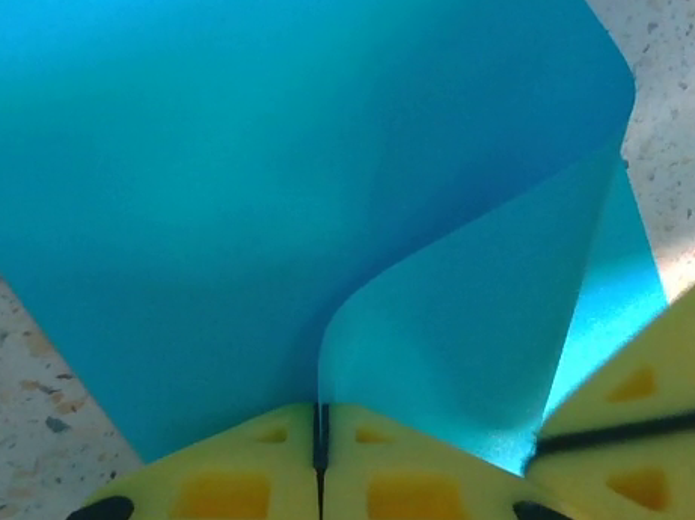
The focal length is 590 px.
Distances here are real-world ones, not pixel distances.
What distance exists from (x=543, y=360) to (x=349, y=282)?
4.4 cm

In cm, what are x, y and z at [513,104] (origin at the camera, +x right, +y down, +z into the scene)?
(2.8, -2.6, 9.9)

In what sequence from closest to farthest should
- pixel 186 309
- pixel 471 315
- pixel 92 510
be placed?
pixel 92 510 < pixel 186 309 < pixel 471 315

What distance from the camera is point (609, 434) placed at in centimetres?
7.0

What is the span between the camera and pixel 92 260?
0.076 metres

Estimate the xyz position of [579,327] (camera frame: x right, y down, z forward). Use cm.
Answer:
(4.4, 1.3, 11.6)

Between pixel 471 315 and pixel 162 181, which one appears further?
pixel 471 315

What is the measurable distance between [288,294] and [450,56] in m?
0.045

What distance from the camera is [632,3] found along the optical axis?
106mm

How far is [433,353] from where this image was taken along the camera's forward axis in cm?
10.2

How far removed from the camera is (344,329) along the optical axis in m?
0.094

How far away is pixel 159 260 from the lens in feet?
0.262

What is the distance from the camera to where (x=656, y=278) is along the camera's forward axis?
0.406ft

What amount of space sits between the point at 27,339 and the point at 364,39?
0.063 meters

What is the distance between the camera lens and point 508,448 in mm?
113

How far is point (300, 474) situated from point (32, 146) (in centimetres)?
5.2

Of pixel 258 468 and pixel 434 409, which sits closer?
pixel 258 468

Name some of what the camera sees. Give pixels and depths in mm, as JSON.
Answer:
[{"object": "sheet", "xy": [210, 131], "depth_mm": 79}]
